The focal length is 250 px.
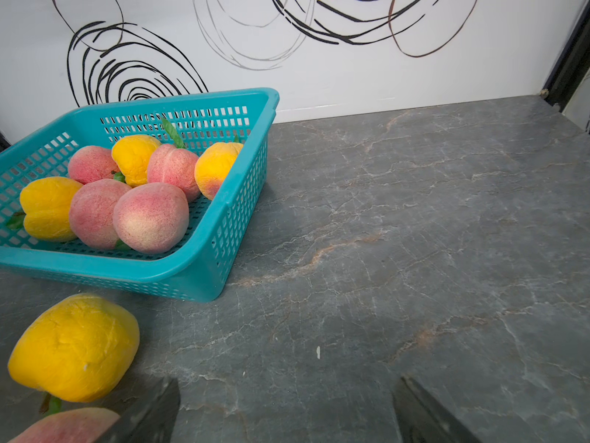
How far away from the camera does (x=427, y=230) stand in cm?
26.8

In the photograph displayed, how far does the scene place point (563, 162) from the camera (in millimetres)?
304

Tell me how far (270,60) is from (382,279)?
41.2 centimetres

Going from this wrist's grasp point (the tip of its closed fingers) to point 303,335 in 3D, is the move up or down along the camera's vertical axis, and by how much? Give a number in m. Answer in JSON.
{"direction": "down", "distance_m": 0.041}

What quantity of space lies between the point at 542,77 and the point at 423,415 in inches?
23.14

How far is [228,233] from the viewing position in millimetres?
229

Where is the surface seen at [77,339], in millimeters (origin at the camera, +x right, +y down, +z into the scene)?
(-154, 78, 171)

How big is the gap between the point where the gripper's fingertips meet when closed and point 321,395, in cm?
11.4

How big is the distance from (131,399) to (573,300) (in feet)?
1.196

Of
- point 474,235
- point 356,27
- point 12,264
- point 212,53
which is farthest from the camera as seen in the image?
point 212,53

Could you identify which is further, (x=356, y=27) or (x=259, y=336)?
(x=356, y=27)

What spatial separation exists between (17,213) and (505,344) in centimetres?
52.6

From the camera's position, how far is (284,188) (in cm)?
34.8

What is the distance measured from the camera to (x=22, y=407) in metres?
0.206

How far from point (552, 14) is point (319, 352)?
1.830 ft

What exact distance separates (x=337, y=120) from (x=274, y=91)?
0.605 ft

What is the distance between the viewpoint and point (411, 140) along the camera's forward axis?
1.244 ft

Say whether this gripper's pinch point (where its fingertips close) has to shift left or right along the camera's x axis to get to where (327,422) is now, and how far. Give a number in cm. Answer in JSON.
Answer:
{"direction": "right", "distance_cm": 2.1}

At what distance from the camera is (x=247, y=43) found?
1.443ft

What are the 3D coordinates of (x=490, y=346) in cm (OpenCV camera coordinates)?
(14.7, 8.7, 19.1)

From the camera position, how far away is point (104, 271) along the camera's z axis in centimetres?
15.2

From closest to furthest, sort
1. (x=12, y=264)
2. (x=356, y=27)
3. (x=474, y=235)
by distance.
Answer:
(x=12, y=264)
(x=474, y=235)
(x=356, y=27)

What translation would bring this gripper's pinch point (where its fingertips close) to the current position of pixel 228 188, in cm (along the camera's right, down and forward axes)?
(-5.4, -7.5, 9.3)

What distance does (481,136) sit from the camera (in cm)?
35.9

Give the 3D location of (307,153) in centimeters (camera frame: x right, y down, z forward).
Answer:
(1.9, -10.2, 39.7)

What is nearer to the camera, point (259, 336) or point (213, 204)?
point (213, 204)
